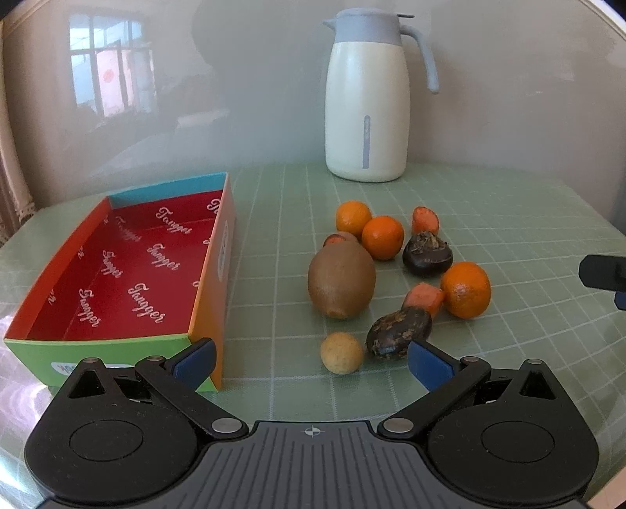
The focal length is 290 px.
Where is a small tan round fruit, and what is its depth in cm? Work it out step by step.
Pixel: (341, 352)
Edge pixels: (320, 353), (365, 353)
Size in the image = 365 - 320 = 45 px
True size ≈ 2.7 cm
Depth = focal length × true size / size in the image = 290 × 2.7 / 45 = 17.4 cm
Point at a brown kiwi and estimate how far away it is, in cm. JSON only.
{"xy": [341, 279], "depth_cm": 19.0}
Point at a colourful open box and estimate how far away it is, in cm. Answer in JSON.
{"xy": [117, 270], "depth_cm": 25.7}
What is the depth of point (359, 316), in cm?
20.9
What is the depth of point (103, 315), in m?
0.21
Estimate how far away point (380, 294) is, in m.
0.23
